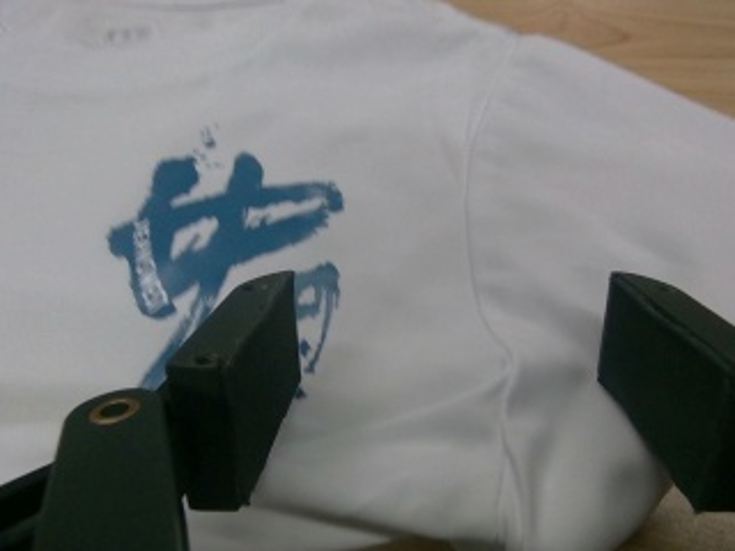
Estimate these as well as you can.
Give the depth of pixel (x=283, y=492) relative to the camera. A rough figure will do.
In camera coordinates, pixel (x=283, y=492) has a depth of 9 cm.

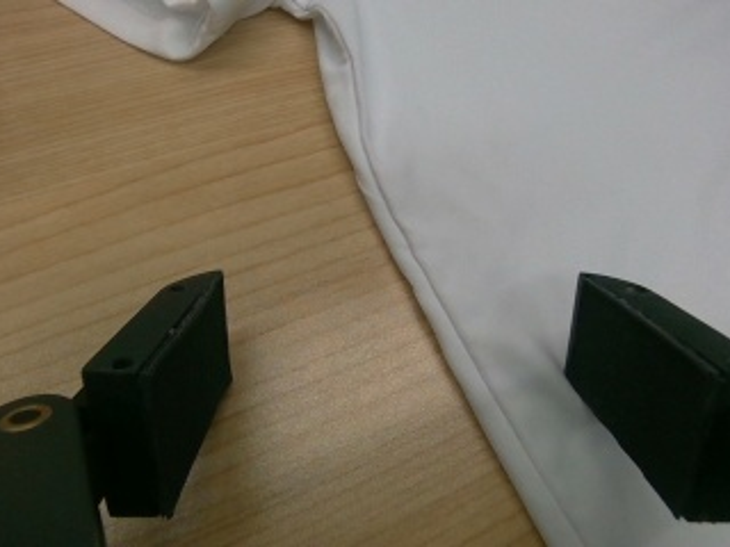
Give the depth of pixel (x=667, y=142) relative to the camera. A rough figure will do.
In camera coordinates, pixel (x=667, y=142) has a depth of 14 cm.

